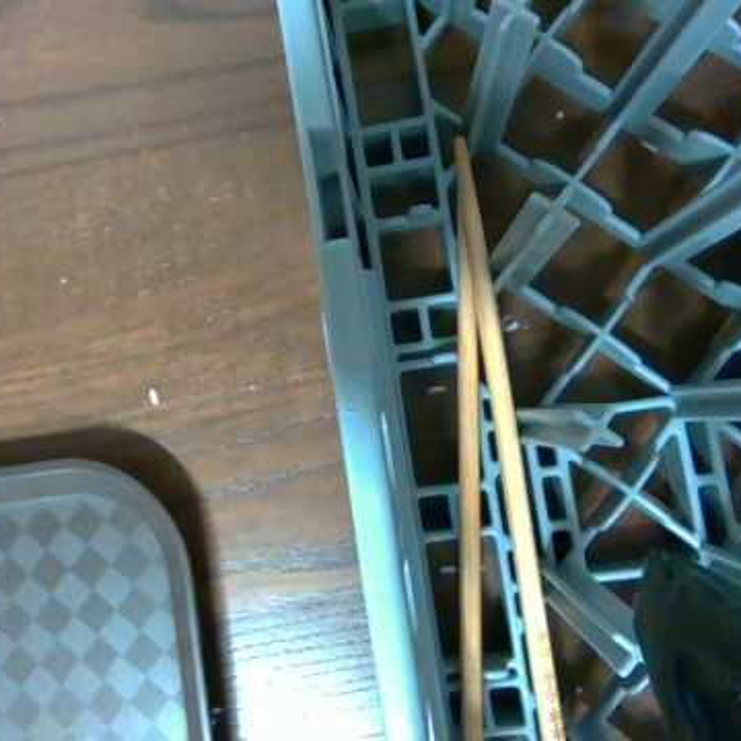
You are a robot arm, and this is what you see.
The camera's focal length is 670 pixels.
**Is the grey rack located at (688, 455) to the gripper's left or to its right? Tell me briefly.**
Confirmed: right.

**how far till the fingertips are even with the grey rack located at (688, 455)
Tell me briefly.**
I'd say 12.0cm.

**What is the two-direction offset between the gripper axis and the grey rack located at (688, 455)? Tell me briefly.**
The gripper should go 13.1cm right and 4.9cm down.

